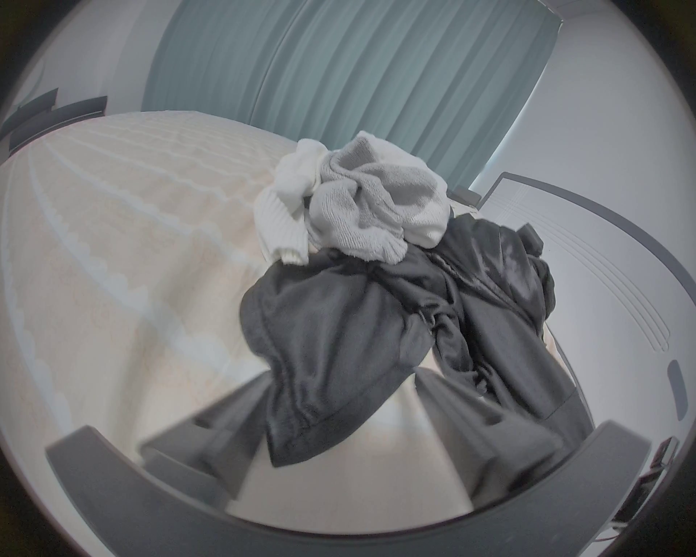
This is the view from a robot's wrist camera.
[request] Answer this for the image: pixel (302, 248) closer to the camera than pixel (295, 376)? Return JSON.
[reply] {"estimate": false}
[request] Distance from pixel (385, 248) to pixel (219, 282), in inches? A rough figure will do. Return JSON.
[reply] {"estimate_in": 5}
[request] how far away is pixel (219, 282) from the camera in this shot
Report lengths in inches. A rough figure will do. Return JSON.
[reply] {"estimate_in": 4}
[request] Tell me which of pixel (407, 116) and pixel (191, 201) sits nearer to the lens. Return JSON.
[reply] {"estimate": "pixel (191, 201)"}
